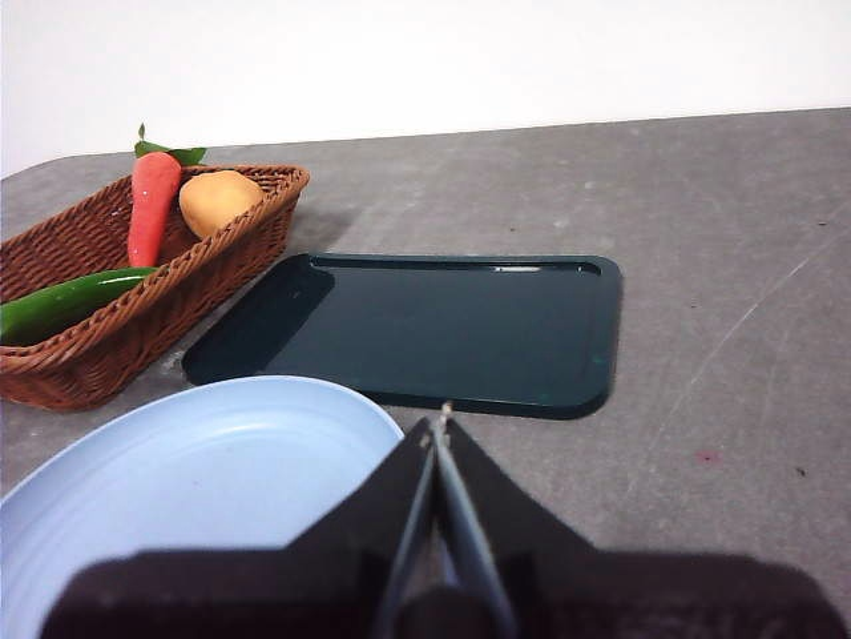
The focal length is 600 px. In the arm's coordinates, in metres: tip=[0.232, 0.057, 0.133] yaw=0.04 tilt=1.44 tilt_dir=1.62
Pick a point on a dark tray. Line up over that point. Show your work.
Dark tray: pixel (426, 326)
Going straight down, the gripper lands: below the image
Gap right in the image ≈ -0.017 m
Gap up in the image ≈ 0.238 m
Image right, in the arm's axes = (cos(yaw), sin(yaw)) = (cos(0.04), sin(0.04)) = (0.999, 0.040)
Image up, in the arm's axes = (-sin(yaw), cos(yaw)) = (-0.040, 0.999)
Move = gap right * image right + gap up * image up = -0.017 * (0.999, 0.040) + 0.238 * (-0.040, 0.999) = (-0.027, 0.237) m
New position = tip + move = (0.232, 0.057) + (-0.027, 0.237) = (0.205, 0.294) m
Distance to move = sqrt((-0.027)^2 + 0.237^2) = 0.239 m
Already lined up (within 0.02 m)? 0.239 >= 0.02, so no
